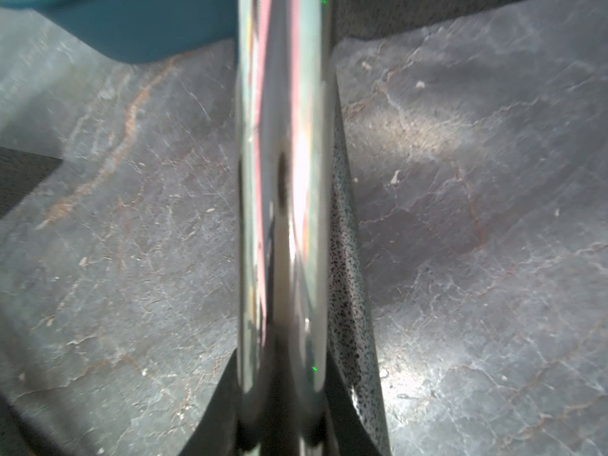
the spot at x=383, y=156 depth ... 145 mm
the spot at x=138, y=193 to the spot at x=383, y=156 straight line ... 155 mm
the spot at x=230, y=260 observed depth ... 152 mm
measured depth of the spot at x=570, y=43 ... 139 mm
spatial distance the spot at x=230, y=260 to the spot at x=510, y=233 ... 148 mm
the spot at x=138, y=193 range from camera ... 159 mm
